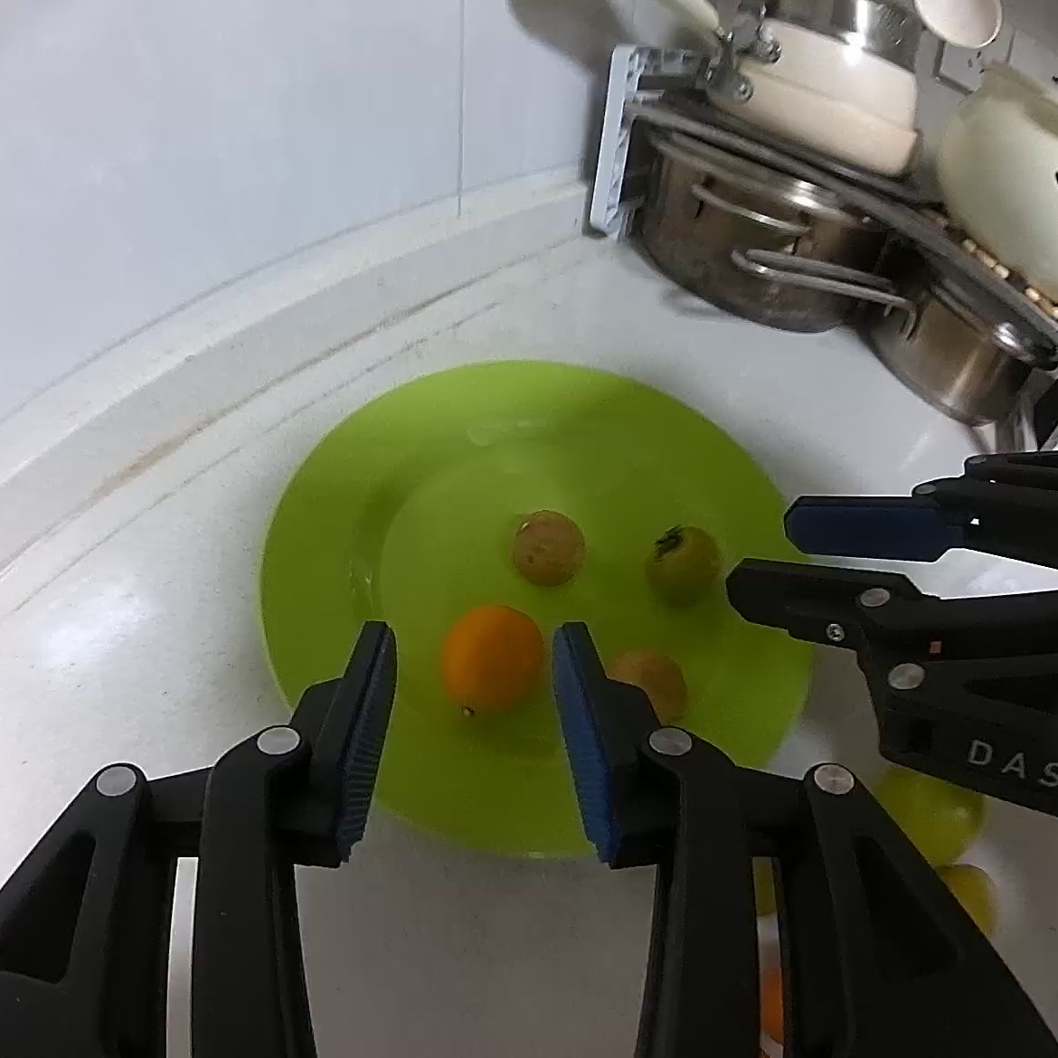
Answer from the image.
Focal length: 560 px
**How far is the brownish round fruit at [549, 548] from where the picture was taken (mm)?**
It's roughly 199 mm from the lens.

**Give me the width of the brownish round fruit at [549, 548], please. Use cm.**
I'd put it at 3 cm.

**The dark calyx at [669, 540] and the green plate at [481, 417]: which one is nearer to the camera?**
The closer one is the dark calyx.

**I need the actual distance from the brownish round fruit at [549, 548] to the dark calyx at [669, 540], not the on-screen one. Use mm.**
47 mm or so.

